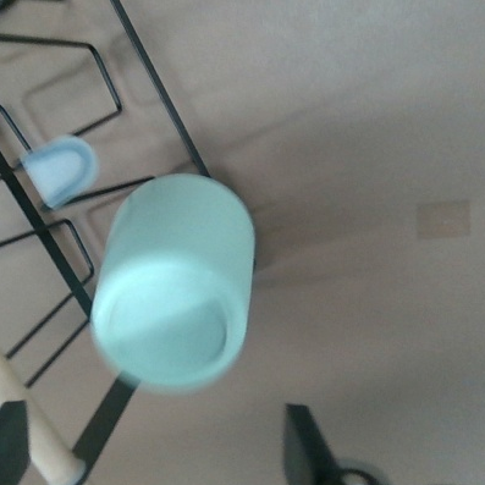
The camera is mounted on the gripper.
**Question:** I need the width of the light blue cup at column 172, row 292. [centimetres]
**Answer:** About 5.8 cm

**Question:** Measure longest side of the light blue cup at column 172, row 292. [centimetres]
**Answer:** About 9.7 cm

